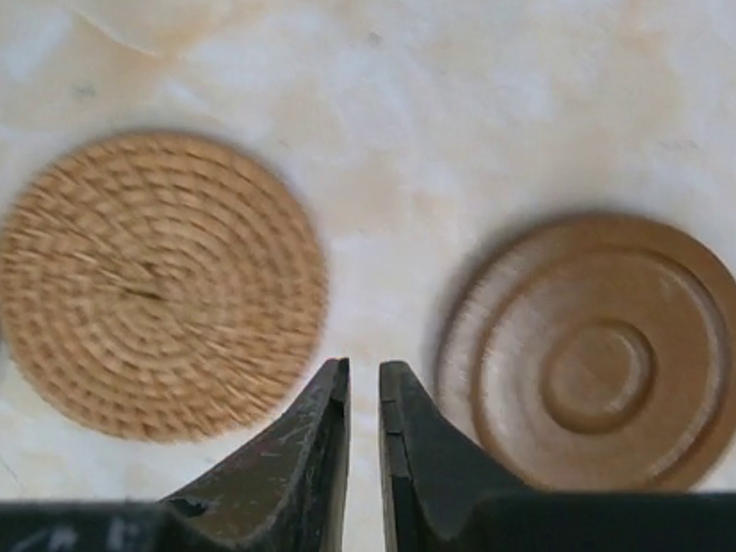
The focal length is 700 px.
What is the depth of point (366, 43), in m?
0.209
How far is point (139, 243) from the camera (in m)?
0.207
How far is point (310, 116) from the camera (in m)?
0.211
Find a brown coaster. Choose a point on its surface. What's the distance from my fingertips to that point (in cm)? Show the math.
Where the fingertips would meet: pixel (363, 371), depth ≈ 14.9 cm
Brown coaster: pixel (161, 269), depth ≈ 21.0 cm
Forward = object depth − fingertip depth = 21.0 − 14.9 = 6.1 cm
Right of the fingertips ≈ -6.2 cm
Down from the fingertips ≈ -2.2 cm
Distance = √(forward² + right² + down²) = √(6.1² + (-6.2)² + (-2.2)²) = 9.0 cm
